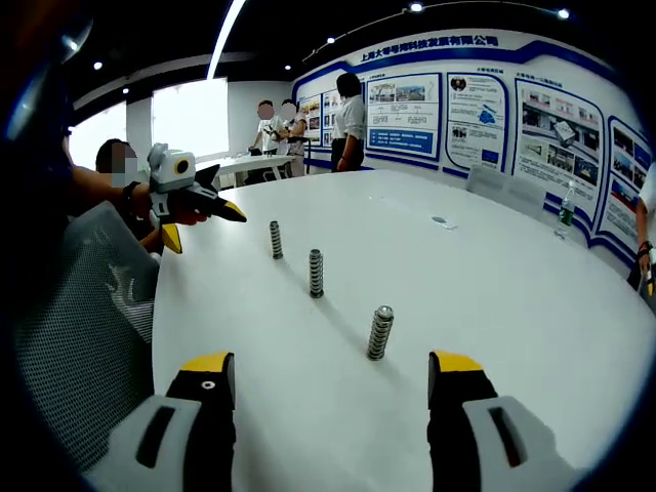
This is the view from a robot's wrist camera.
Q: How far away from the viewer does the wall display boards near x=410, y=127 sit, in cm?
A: About 207.6 cm.
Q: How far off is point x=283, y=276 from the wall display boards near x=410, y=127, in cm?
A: Looks like 251.8 cm.
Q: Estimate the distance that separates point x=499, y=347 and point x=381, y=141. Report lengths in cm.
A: The distance is about 286.0 cm.
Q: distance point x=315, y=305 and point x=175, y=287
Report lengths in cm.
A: Close to 20.8 cm.
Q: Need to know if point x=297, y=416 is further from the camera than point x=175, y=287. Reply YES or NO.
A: NO
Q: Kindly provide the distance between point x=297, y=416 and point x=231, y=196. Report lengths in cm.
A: Roughly 73.0 cm in a straight line.
